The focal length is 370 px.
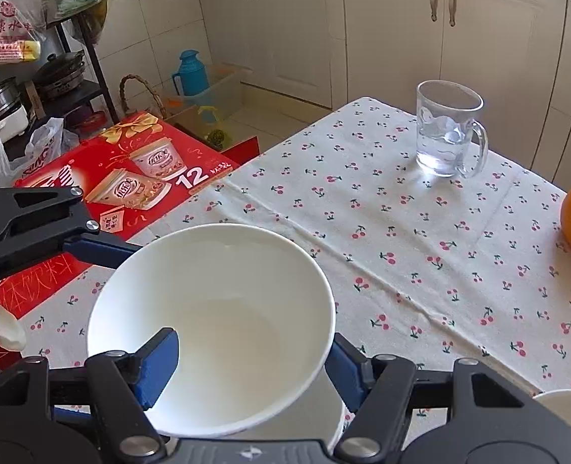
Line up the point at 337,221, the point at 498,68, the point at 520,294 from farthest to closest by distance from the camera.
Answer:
the point at 498,68 > the point at 337,221 > the point at 520,294

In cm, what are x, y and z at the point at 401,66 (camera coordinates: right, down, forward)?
(40.9, -57.5, 116.9)

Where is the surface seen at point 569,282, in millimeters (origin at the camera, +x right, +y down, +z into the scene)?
(303, 47, 310)

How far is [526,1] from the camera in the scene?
2.350 ft

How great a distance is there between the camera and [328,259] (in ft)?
1.169

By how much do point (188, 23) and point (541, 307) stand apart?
6.252 feet

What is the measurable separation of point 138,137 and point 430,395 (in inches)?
25.21

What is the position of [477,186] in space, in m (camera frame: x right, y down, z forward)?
(0.238, -0.057, 0.417)

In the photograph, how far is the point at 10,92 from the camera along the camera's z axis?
0.947 meters

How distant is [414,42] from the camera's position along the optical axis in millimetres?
1074

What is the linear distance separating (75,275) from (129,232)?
8.7cm

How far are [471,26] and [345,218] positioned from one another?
3.051 ft

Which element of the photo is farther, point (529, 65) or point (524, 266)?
point (529, 65)

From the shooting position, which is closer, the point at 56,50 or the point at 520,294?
the point at 520,294

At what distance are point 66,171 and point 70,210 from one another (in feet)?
1.539

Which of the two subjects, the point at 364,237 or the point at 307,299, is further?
the point at 364,237

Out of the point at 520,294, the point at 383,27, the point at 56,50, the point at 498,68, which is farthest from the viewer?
the point at 56,50

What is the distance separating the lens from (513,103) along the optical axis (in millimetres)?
945

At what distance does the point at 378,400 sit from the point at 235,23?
6.041 feet

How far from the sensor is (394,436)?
0.061 meters

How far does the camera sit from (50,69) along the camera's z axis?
113.4 centimetres

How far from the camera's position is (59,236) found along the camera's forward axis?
16.8 cm

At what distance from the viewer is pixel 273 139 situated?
1.598 meters
